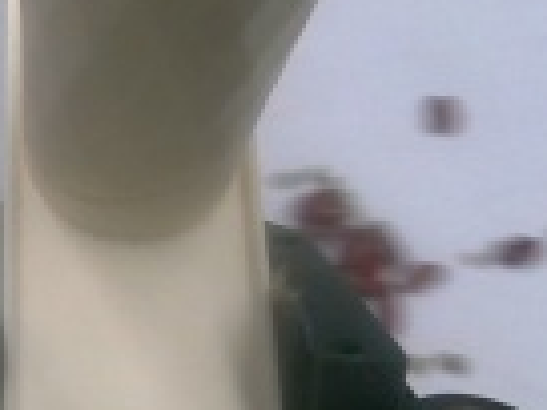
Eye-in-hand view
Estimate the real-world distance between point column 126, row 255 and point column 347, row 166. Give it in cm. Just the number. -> 19.9
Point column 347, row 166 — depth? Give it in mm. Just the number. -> 288
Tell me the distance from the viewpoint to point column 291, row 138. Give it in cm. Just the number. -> 28.8
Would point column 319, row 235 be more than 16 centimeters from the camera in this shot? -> yes
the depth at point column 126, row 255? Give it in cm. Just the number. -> 9.3
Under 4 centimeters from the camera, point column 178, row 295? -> no
